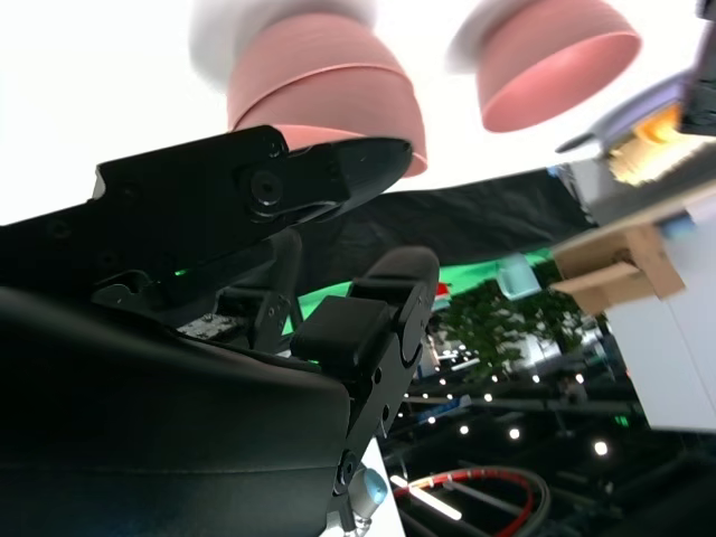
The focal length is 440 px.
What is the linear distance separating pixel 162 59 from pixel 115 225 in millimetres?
237

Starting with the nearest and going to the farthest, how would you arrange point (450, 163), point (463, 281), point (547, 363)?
point (450, 163)
point (463, 281)
point (547, 363)

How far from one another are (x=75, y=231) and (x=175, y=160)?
0.066 feet

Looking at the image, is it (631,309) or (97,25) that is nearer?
(97,25)

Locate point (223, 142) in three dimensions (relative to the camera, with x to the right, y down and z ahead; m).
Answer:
(-0.026, -0.024, 0.083)

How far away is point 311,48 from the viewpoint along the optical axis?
0.243 m

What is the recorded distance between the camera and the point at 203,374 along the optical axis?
0.215 feet

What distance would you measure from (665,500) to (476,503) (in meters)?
1.635

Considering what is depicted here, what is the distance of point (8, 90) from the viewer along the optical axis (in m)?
0.243

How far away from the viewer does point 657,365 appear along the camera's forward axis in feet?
7.256

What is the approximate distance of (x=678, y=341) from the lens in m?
2.063

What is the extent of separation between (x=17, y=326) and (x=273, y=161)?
5.3 cm

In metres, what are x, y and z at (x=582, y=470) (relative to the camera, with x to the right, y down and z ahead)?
(2.030, 1.827, 4.011)

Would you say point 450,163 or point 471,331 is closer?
point 450,163

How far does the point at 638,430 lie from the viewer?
413.2cm

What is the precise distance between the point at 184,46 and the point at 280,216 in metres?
0.222

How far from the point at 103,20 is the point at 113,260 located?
0.710 ft

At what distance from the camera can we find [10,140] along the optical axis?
0.280 m

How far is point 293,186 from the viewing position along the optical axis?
0.306 ft

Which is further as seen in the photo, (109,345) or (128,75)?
(128,75)

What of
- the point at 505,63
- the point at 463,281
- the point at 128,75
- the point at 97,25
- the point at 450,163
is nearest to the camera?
the point at 97,25

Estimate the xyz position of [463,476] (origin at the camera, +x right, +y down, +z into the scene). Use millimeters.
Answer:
(1112, 2222, 4767)

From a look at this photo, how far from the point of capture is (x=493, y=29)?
0.344 metres
